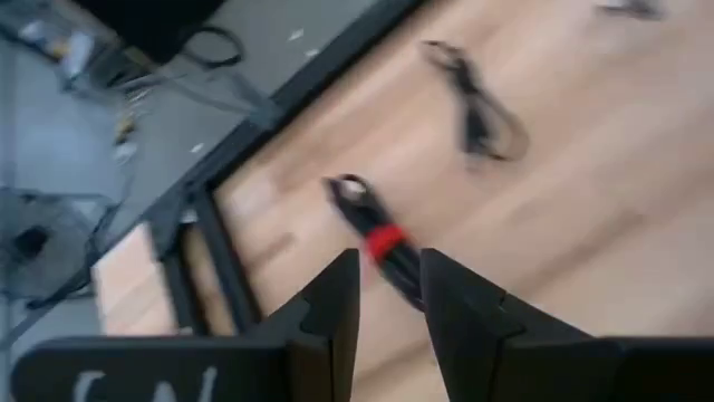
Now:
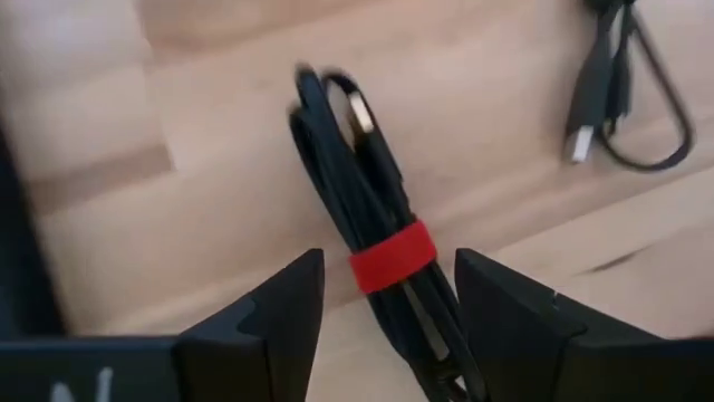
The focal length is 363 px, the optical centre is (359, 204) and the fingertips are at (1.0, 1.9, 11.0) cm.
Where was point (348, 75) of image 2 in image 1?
[353, 174]
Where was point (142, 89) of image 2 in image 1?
[278, 212]
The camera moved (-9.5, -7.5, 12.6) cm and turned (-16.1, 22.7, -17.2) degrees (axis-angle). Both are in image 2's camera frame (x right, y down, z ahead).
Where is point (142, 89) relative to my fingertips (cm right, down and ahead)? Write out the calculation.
Match in image 1: (278, 212)
Lens distortion: small
Corrected for the turn = (278, 212) rotated by (16.1, -22.7, 17.2) degrees = (114, 42)
Parallax in y = 42 - 89 = -47 px
Pixels from centre = 42 - 204 = -162 px
Depth = (focal length * move down - pixels from centre * move ahead) / parallax = (363 * (-7.5) - (-162) * 12.6) / (-47) = (-2722.5 - (-2041.2)) / (-47) = -681.3 / (-47) = 14.5 cm
Right of the camera = (x - centre x) * depth / focal length = (142 - 359) * 14.5 / 363 = -8.7 cm
Down from the camera = (y - centre y) * depth / focal length = (89 - 204) * 14.5 / 363 = -4.6 cm
From the fingertips = (right, down, depth) - fingertips = (-8.7, -4.6, 14.5) - (1.0, 1.9, 11.0) = (-9.7, -6.5, 3.5) cm
Between the fingers? no
